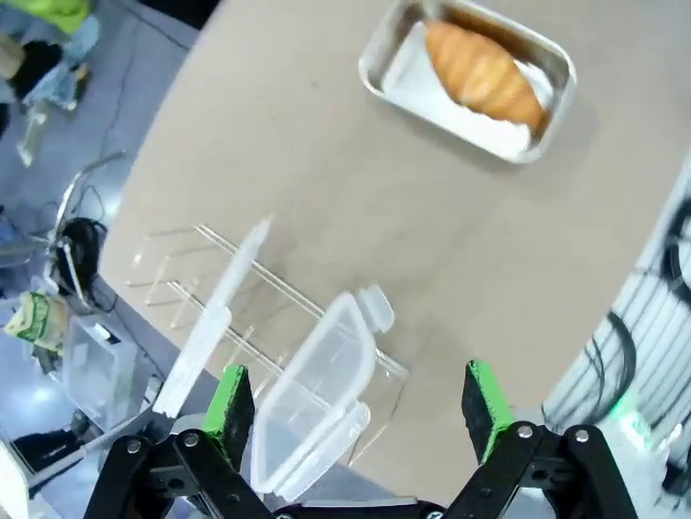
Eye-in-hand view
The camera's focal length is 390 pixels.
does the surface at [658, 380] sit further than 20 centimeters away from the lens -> yep
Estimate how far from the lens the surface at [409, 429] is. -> 42 centimeters
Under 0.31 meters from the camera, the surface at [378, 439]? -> nope
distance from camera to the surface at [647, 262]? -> 45 centimeters
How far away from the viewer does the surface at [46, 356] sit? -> 157 centimeters
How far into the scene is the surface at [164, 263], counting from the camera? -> 48 centimeters
